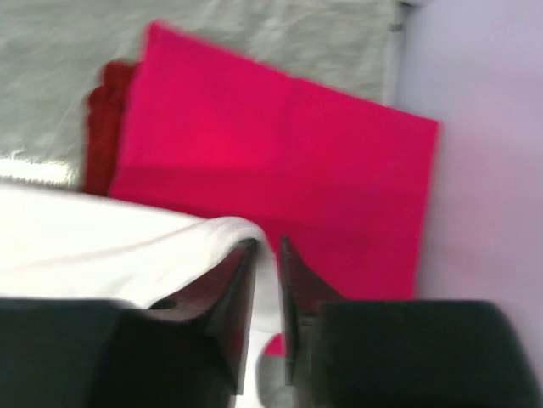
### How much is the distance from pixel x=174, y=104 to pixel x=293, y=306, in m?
Looks like 0.188 m.

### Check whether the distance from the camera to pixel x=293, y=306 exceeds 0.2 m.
nope

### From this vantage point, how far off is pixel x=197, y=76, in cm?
22.9 cm.

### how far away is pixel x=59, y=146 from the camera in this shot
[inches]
I'd say 9.8 in.

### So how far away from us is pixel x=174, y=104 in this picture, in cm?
It's about 22.5 cm away.

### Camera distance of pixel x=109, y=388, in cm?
Estimated at 3.1 cm.

